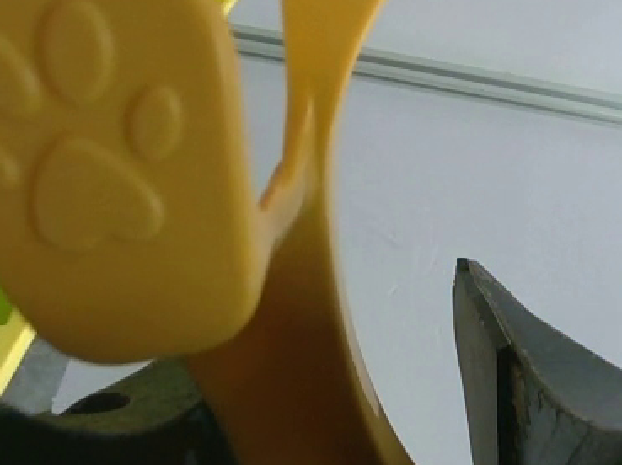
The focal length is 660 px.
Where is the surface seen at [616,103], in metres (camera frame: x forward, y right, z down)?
(0.748, 0.367, -0.155)

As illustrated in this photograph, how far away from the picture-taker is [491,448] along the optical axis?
0.10 m

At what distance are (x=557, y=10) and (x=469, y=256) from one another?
0.910ft

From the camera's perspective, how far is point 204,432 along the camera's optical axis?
0.232 feet

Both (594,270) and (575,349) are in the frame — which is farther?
(594,270)

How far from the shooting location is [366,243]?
0.73m

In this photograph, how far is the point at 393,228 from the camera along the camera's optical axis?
73.0 centimetres

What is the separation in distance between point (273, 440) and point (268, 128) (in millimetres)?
717

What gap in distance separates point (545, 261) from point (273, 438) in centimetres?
67.7

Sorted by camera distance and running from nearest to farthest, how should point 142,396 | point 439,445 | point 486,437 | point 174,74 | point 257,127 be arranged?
point 174,74 → point 142,396 → point 486,437 → point 439,445 → point 257,127

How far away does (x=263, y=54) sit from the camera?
2.657ft

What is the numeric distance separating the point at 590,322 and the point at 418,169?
9.98 inches

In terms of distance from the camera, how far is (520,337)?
9.6 centimetres

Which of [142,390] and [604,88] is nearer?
[142,390]

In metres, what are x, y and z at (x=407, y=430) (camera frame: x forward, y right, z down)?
(0.656, 0.096, 0.195)

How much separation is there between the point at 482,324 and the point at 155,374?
0.05m

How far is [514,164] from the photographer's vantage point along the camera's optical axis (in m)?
0.75

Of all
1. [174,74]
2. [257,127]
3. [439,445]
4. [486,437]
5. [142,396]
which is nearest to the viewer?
[174,74]

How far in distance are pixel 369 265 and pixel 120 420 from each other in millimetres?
654

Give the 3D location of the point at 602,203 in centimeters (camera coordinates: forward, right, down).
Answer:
(72.8, 33.7, -3.3)

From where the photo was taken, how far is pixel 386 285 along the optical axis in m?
0.71

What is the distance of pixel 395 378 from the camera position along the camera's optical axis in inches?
26.58

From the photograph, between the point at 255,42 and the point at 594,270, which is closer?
the point at 594,270
